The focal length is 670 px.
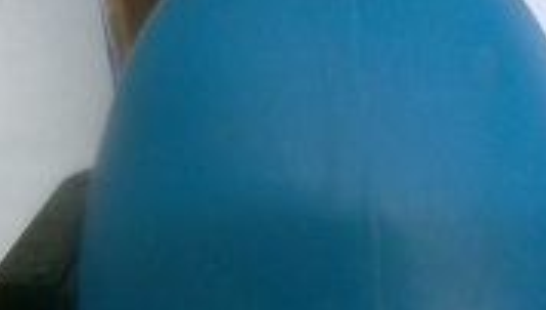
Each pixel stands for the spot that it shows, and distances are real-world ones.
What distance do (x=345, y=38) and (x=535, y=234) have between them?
29 millimetres

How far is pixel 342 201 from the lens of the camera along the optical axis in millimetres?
67

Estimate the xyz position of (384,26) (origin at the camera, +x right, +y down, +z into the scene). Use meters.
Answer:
(0.013, -0.015, 0.076)

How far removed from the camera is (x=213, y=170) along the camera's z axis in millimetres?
69

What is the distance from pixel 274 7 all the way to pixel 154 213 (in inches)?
1.09

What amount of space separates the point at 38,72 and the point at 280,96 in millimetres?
334

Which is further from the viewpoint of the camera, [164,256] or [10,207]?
[10,207]

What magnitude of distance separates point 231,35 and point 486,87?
29mm

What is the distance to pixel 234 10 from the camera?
0.258ft

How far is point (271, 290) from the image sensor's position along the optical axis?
6.4 centimetres

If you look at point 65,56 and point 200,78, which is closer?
point 200,78

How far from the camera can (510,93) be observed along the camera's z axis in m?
0.08

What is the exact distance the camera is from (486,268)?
0.219ft

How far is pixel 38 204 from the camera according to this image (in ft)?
1.28

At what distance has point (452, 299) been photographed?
6.5 cm

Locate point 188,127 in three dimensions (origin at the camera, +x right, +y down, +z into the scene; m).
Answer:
(-0.009, -0.003, 0.072)

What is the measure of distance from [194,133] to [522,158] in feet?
0.12

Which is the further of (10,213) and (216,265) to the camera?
(10,213)

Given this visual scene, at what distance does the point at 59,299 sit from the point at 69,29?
32.1 centimetres

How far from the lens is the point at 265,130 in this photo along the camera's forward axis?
70 millimetres

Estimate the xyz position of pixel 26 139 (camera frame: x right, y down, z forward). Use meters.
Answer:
(-0.145, -0.009, 0.384)
